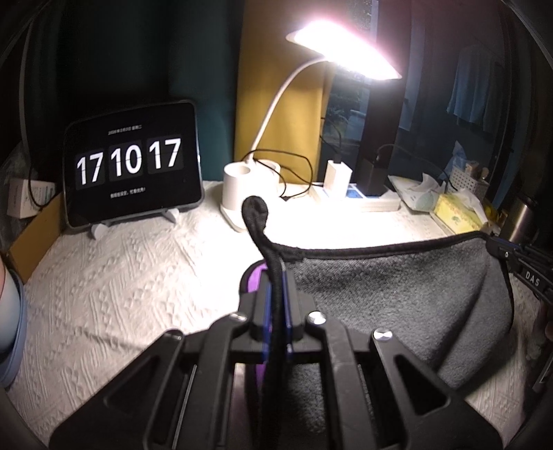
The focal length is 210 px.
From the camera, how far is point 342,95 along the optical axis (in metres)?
0.480

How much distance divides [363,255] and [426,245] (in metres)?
0.060

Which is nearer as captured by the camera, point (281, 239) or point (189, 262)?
point (189, 262)

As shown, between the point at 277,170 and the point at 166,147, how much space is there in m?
0.183

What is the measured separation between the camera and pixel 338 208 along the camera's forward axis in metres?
0.363

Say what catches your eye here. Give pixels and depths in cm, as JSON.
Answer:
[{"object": "white tablecloth", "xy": [121, 277], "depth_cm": 20.1}, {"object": "grey towel", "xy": [397, 294], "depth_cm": 13.0}]

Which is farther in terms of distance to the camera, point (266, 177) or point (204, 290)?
point (266, 177)

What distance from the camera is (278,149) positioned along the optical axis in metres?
0.352

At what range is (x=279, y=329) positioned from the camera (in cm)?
8.7

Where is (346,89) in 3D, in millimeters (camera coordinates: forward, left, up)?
(469, -194, 363)

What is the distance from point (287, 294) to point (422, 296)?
11.7 centimetres

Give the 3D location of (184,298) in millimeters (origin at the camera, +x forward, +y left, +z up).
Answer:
(199, 96, -79)

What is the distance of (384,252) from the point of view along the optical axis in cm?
13.8

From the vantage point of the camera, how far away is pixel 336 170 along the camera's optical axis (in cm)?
32.7

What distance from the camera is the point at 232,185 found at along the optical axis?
0.991 feet

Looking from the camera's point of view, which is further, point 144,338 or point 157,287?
point 157,287

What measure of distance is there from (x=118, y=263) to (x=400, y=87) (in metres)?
0.667

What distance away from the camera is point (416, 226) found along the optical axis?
1.170ft
